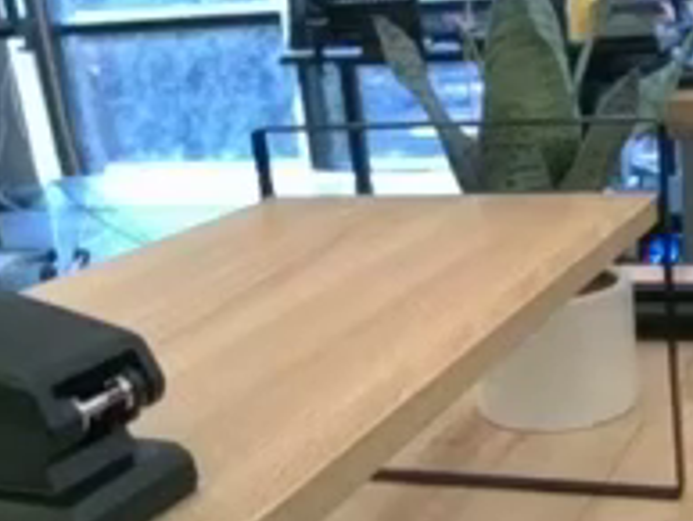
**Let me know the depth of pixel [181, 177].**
roughly 4526 mm

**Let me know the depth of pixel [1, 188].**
roughly 4259 mm

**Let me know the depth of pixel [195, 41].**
roughly 4521 mm

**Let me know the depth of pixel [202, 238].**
roughly 509 mm

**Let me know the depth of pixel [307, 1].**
roughly 3941 mm

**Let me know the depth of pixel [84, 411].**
roughly 238 mm

